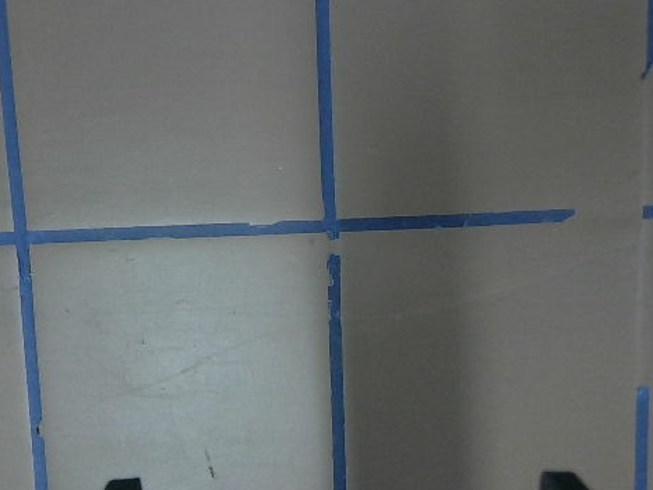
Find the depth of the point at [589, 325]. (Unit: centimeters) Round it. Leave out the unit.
51
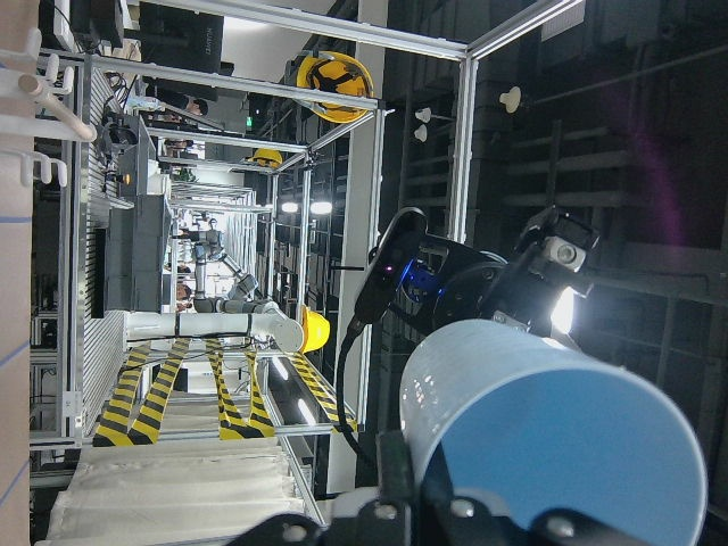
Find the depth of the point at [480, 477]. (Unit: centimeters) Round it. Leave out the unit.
19
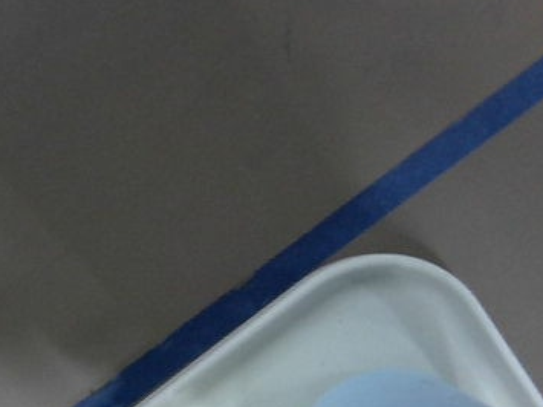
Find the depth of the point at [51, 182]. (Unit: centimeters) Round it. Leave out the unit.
18
